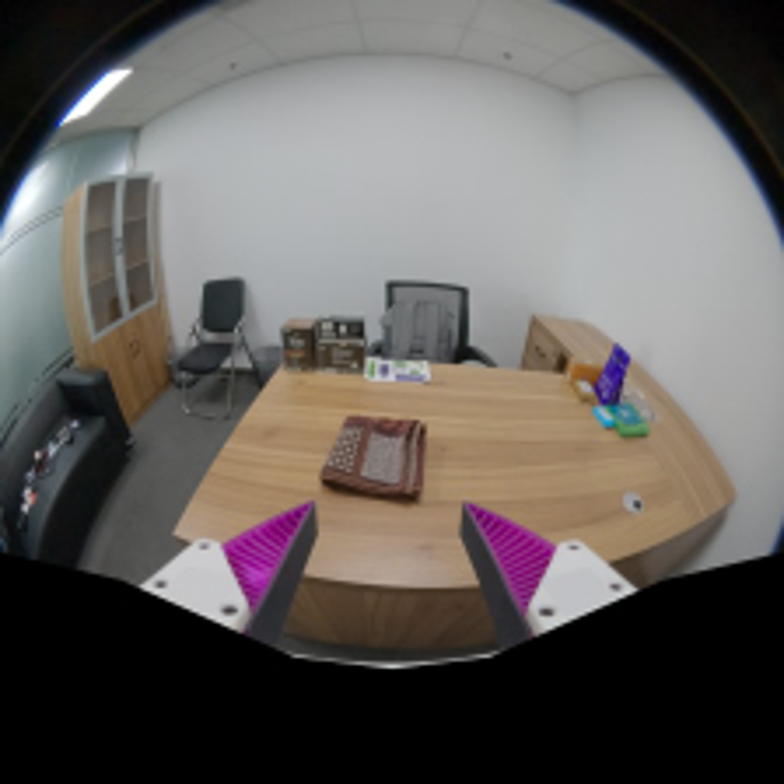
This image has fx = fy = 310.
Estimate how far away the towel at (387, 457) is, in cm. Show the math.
Physical span: about 17.2 cm
Endpoints: (331, 453), (422, 460)
Span in the image = sqrt((422 - 331)^2 + (460 - 453)^2) = 91 px
Depth = focal length * physical span / span in the image = 310 * 17.2 / 91 = 58.6 cm
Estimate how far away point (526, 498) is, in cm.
53.1
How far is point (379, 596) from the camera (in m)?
0.435
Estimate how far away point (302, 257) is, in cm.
181.7
